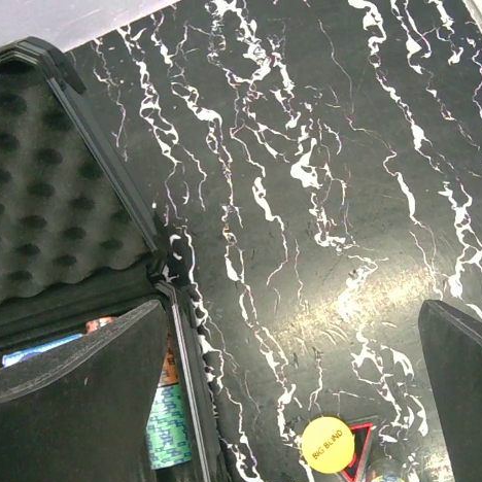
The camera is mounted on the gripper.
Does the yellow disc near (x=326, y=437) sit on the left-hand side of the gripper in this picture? no
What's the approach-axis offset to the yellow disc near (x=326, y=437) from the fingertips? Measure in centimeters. 4.8 cm
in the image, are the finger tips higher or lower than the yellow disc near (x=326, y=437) higher
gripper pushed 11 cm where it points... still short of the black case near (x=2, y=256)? yes
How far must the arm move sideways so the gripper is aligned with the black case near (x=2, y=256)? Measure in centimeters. left: 27.1 cm
